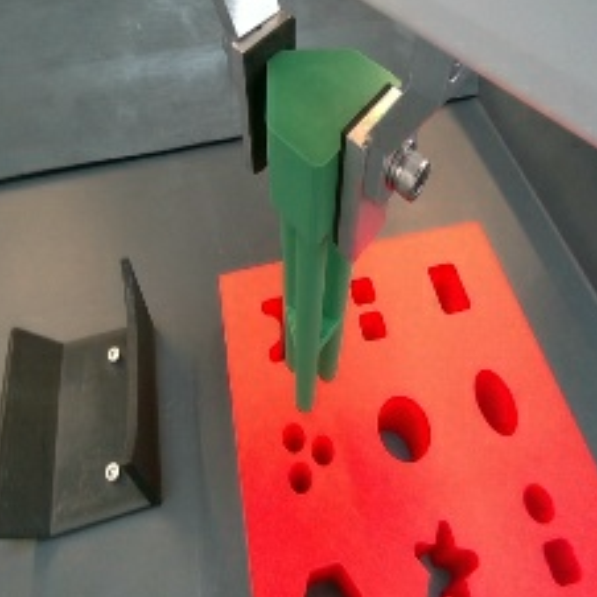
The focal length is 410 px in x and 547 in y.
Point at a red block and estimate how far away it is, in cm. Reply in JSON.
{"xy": [487, 474], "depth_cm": 26.5}
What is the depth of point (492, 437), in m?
0.276
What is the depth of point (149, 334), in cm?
34.1
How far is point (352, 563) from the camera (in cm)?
24.1
